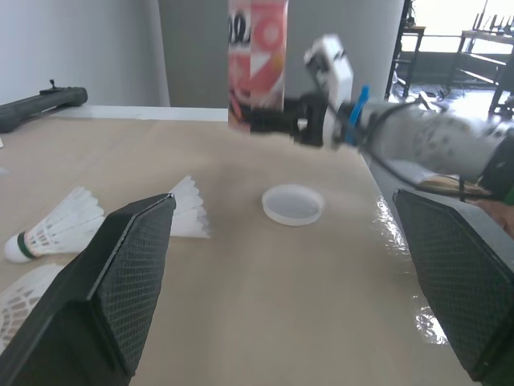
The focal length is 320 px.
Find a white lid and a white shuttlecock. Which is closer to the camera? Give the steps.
White lid: pixel (293, 205), depth ~ 37.0 cm
White shuttlecock: pixel (67, 231), depth ~ 27.8 cm
Comparison: 27.8 < 37.0
Closer to the camera: white shuttlecock
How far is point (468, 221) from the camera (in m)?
0.069
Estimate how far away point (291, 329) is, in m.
0.232
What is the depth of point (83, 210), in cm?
29.8
